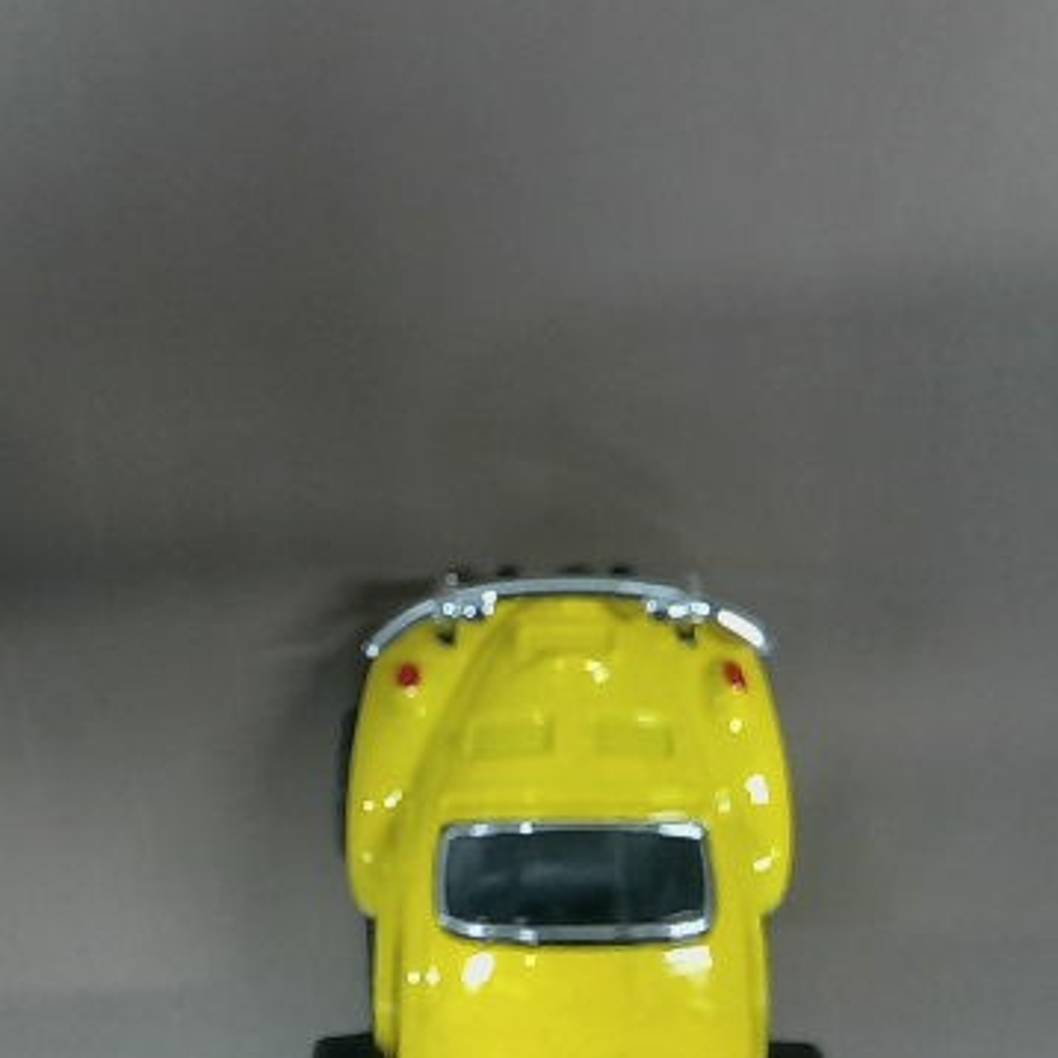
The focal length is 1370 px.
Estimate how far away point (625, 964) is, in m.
0.133
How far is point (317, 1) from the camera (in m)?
0.130
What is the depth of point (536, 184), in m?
0.135
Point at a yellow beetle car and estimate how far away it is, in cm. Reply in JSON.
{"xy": [571, 787], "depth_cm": 13.5}
